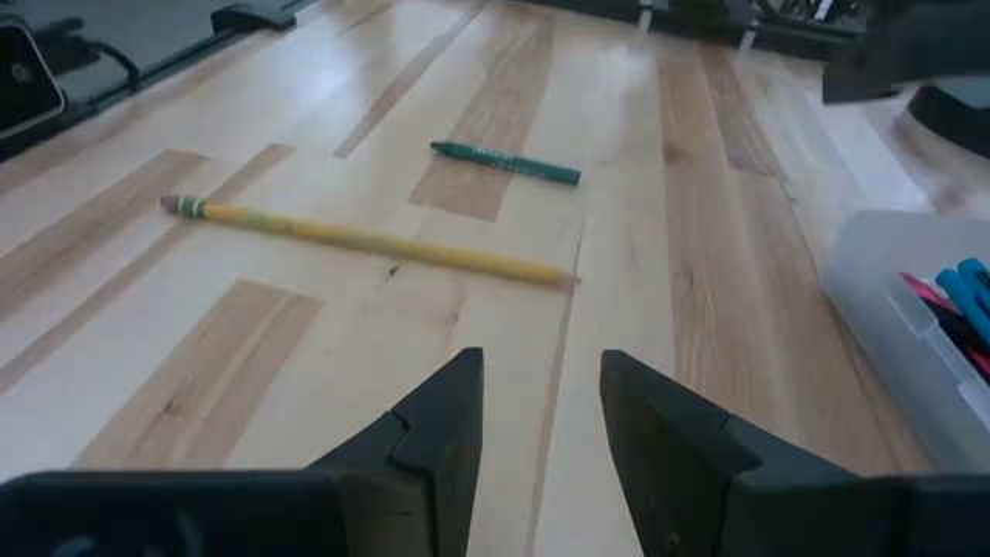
The TCP must translate sideways to align with the yellow pencil at (334, 234), by 8.2 cm left.
In the gripper frame, the vertical correction needed to align with the green pen at (506, 161) is 1.9 cm up.
Counting only the direction the gripper points, the yellow pencil at (334, 234) is ahead of the jaw tips by 12.0 cm.
In the left-right direction, the green pen at (506, 161) is displaced from the claw by 0.5 cm left.
The distance from the fingertips to the blue pen at (950, 279) is 19.9 cm.
